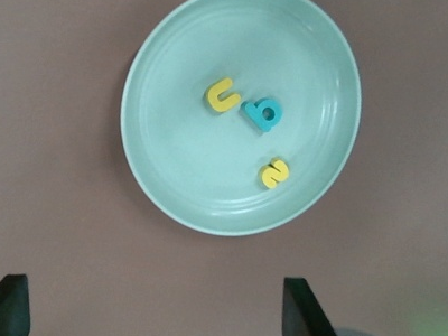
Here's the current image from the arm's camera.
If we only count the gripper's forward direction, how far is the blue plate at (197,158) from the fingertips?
roughly 0.194 metres
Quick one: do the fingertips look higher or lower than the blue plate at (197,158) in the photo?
lower
